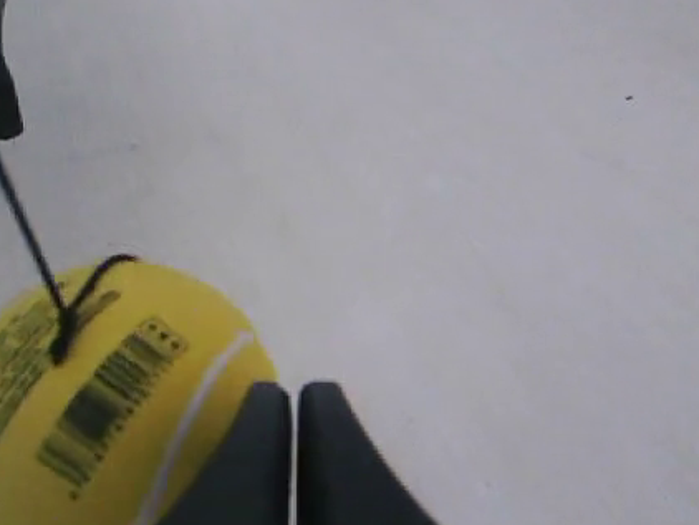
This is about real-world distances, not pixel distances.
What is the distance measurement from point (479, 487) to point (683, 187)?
0.13m

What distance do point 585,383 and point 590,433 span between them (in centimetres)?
1.5

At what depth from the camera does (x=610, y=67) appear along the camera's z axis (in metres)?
0.33

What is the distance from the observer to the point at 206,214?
28.0cm

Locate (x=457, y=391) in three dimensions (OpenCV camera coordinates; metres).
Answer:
(0.029, 0.035, 0.226)

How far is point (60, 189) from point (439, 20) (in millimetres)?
179

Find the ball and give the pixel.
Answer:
(73, 429)

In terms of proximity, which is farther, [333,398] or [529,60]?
[529,60]

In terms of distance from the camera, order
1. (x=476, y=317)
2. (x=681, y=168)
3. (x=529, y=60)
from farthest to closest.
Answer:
(x=529, y=60) → (x=681, y=168) → (x=476, y=317)

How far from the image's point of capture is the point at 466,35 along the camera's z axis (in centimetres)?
35.0

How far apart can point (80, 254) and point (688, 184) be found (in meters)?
0.20

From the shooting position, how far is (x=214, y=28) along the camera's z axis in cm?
36.6

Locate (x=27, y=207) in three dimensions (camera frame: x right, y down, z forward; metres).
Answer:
(-0.115, -0.020, 0.287)

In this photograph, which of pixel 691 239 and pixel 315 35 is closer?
pixel 691 239

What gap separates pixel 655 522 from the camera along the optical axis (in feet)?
0.65

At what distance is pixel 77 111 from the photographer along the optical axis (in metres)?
0.33

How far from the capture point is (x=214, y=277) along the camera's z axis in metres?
0.26

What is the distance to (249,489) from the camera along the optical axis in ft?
0.28
